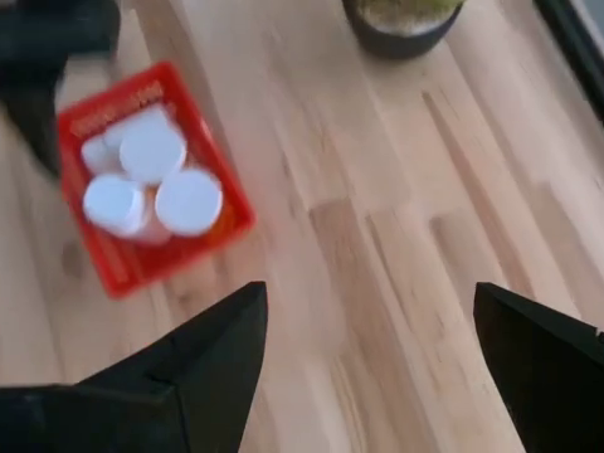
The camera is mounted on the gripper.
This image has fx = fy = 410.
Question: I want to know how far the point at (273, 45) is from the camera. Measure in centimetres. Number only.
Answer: 38.7

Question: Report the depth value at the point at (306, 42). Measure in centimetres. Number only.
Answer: 38.4

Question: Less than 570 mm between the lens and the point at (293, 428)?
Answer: Yes

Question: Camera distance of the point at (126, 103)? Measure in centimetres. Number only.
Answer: 33.6

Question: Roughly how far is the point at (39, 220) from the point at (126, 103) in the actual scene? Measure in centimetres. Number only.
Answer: 12.9

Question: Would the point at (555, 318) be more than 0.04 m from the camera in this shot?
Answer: Yes

